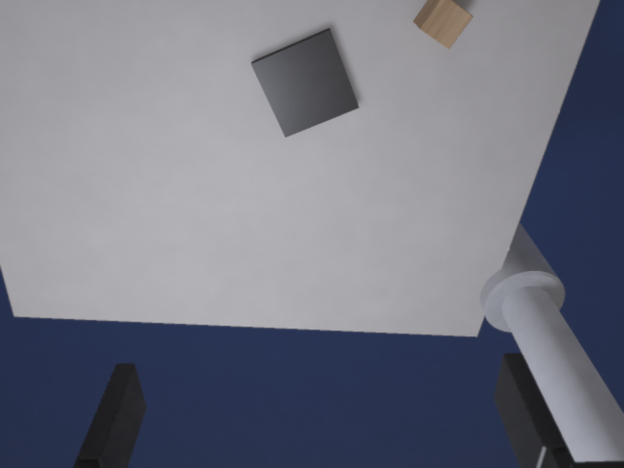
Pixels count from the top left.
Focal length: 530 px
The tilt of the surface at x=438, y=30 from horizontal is 0 deg.
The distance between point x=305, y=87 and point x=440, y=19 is 12 cm.
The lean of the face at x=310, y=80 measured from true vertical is 90 deg.
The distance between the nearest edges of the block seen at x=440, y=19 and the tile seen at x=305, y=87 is 7 cm.
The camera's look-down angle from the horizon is 57 deg.
